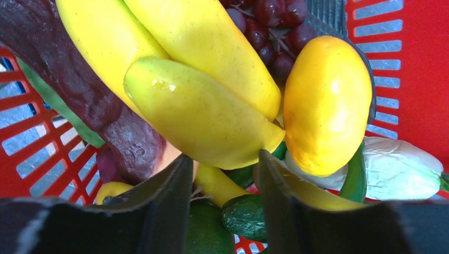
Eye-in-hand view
1. The cucumber at (242, 211) closer than 10 centimeters to the fingertips?
yes
